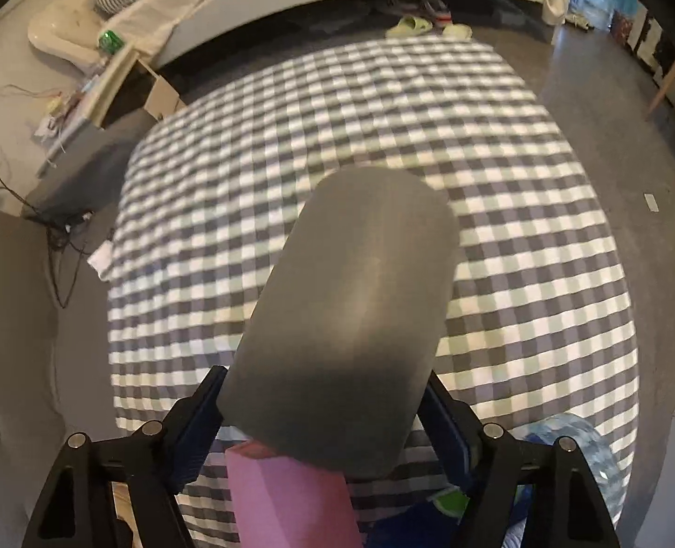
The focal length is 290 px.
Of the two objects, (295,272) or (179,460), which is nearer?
(179,460)

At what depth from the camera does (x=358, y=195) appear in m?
0.097

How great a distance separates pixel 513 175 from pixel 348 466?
0.178m

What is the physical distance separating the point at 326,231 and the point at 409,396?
6.0 cm

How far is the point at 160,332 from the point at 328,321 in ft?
0.501

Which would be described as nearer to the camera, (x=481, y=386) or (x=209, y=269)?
(x=481, y=386)

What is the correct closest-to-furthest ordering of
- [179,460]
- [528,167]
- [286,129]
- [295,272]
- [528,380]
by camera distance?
1. [179,460]
2. [295,272]
3. [528,380]
4. [528,167]
5. [286,129]

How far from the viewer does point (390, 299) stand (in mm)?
86

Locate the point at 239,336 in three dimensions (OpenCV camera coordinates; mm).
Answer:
(-57, 36, 159)

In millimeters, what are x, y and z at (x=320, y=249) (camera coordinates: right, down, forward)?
(-5, -8, 93)

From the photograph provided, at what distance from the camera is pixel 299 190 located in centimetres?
17.5

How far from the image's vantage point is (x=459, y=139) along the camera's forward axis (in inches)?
6.38

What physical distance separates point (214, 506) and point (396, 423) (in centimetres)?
15.9

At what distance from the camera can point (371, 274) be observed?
87 mm

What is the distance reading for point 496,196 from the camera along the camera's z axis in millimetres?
148

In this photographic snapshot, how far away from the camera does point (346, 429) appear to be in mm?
76

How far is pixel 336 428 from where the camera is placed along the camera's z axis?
0.076m

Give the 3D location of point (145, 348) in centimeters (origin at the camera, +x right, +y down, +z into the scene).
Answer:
(-14.1, 5.3, 17.1)

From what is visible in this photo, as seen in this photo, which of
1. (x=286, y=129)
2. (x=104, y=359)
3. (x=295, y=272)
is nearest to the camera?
(x=295, y=272)

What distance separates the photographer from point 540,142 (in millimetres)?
150

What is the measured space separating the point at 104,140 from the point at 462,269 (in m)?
0.670

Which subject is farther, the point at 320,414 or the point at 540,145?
the point at 540,145

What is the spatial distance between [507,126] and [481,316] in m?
0.137
